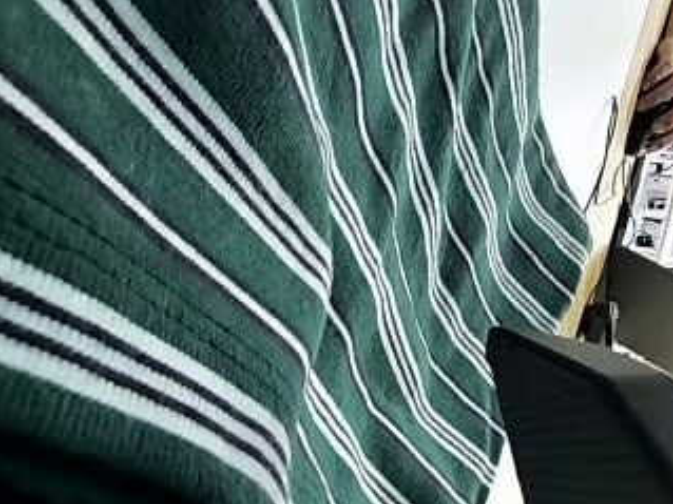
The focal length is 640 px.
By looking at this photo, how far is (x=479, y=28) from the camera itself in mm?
211

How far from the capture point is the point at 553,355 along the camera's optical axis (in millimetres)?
81

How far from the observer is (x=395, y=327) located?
0.191 metres

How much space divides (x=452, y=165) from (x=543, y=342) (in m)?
0.130

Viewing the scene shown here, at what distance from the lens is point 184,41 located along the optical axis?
0.081m

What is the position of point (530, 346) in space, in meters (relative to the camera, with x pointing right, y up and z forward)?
(0.025, -0.013, 0.085)

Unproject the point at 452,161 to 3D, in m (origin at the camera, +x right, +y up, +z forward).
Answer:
(0.036, 0.028, 0.207)

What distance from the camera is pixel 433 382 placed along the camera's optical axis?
8.82 inches

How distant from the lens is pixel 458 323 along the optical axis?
0.240m

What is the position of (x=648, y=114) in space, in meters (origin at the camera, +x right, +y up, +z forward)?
(0.369, 0.160, 0.807)

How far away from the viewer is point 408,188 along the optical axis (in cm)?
18.1

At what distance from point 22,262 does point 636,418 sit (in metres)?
0.066

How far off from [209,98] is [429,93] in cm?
10.9

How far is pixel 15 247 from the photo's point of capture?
0.214ft

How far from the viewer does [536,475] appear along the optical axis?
8.6 cm

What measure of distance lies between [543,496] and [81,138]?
2.86 inches
